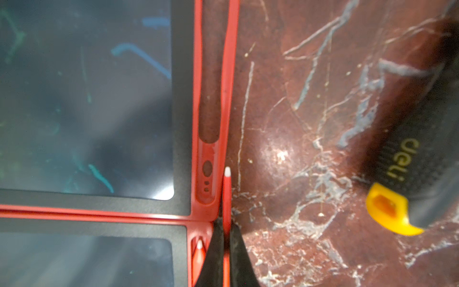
gap fingertips the tablet at (96, 60):
10 centimeters.
lateral gap to the screwdriver at (413, 192):
Right: 8 centimeters.
the screwdriver at (413, 192) above/below tool axis (wrist cam):
Up: 4 centimeters.
